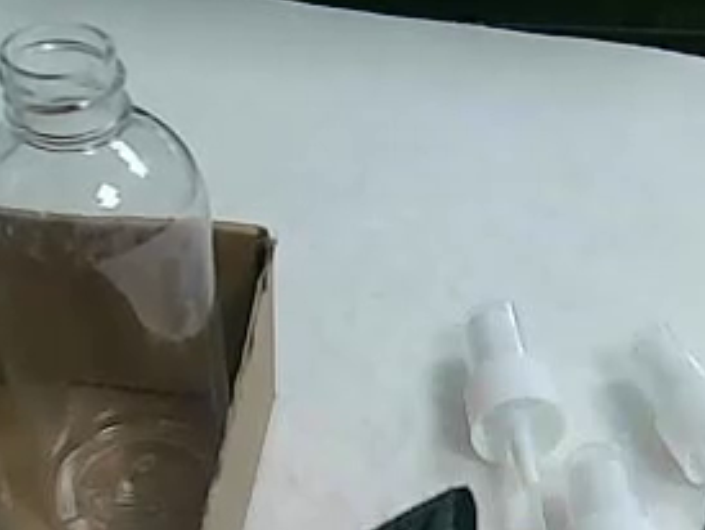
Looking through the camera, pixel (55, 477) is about 273 mm away.
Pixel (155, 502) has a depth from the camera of 274 mm.
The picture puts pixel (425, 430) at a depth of 318 mm.
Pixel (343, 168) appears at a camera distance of 417 mm.
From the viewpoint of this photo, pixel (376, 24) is 506 mm away.
